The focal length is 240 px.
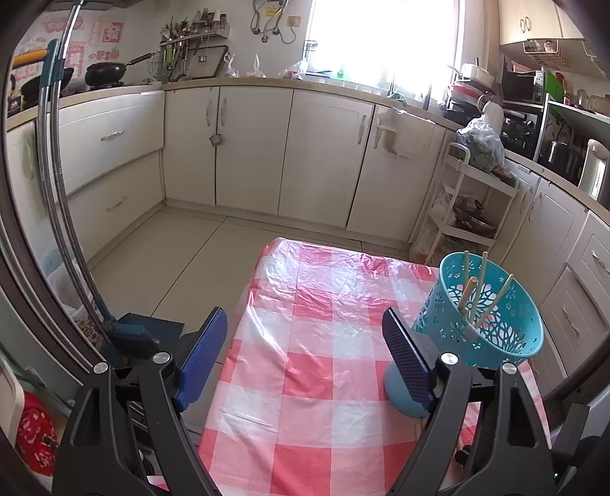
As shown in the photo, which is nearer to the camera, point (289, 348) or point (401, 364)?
point (401, 364)

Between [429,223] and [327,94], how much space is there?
0.762 m

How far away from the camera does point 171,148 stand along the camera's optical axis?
1082 millimetres

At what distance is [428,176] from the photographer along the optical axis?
1.002 metres

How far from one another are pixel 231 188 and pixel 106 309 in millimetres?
941

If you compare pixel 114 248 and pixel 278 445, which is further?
pixel 114 248

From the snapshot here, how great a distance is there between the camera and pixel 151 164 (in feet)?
3.422

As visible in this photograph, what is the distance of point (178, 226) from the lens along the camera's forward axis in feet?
3.815

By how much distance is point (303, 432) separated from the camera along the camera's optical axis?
177mm

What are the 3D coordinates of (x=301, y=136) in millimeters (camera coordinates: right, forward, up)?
(-8, 1002, 514)

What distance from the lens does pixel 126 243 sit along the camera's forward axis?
967mm

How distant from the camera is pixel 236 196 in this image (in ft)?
4.015

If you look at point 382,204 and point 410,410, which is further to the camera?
point 382,204

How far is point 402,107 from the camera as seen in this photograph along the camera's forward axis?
84.9 centimetres

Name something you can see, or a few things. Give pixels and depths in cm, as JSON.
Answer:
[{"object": "white shelf cart", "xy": [469, 198], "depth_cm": 93.8}]

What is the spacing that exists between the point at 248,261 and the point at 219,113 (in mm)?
740

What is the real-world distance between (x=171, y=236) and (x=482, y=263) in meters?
1.249

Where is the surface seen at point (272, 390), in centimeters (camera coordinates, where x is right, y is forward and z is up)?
(-3.2, 21.2, -14.9)
